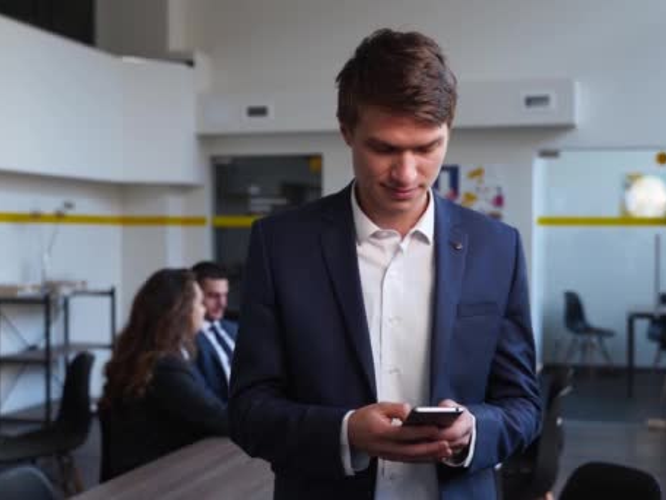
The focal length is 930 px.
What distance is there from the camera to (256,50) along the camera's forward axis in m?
8.35

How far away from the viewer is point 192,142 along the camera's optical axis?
8.28m

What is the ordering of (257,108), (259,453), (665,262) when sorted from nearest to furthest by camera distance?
(259,453) < (257,108) < (665,262)

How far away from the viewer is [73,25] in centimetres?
859

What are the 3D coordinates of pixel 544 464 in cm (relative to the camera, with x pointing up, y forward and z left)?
(-89, 382, -87)

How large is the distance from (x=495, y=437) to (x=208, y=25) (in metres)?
7.60

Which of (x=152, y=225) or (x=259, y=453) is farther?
(x=152, y=225)

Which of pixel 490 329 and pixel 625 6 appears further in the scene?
pixel 625 6

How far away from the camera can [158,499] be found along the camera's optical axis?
265cm

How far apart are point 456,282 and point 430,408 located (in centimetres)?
25

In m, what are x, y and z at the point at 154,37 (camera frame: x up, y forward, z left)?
(1.99, 8.76, 1.67)

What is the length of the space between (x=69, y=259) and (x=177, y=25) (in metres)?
2.32

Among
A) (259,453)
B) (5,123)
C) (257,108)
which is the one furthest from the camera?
(257,108)

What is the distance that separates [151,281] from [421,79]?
107 inches

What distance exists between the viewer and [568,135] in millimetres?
7542

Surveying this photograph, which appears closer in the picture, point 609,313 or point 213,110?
point 213,110

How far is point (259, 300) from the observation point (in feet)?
4.76

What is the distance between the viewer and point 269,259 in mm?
1462

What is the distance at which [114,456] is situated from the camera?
140 inches

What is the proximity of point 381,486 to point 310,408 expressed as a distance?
0.66ft

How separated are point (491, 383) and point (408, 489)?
0.71 ft

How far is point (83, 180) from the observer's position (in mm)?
8036

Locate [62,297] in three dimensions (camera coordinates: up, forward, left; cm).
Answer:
(-39, 762, 220)
